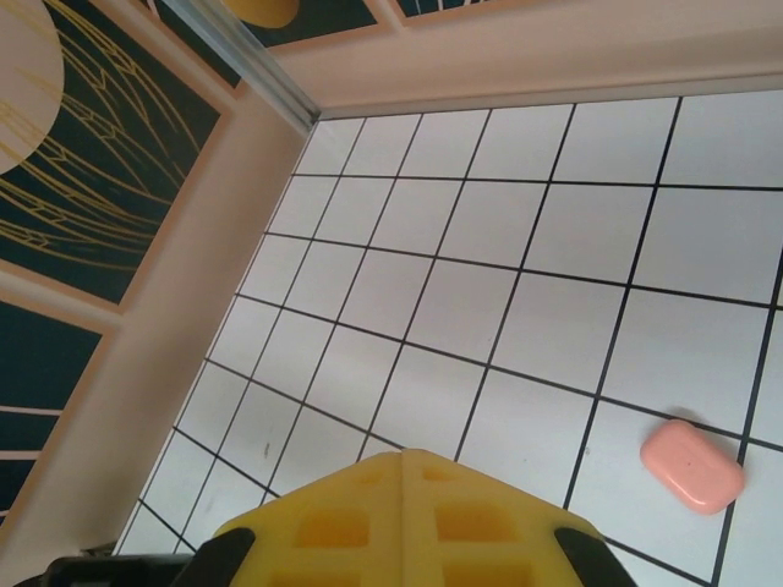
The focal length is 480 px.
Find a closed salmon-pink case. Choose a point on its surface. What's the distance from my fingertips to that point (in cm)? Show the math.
Where the fingertips would meet: at (401, 476), depth ≈ 9.3 cm
Closed salmon-pink case: at (691, 465), depth ≈ 32.6 cm
Ahead = object depth - fingertip depth = 32.6 - 9.3 = 23.3 cm
Right of the fingertips ≈ 20.3 cm
Down from the fingertips ≈ 7.9 cm
Straight-line distance = √(ahead² + right² + down²) = √(23.3² + 20.3² + 7.9²) = 31.9 cm
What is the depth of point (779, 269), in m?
0.360
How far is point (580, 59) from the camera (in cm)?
50.3
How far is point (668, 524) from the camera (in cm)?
33.6
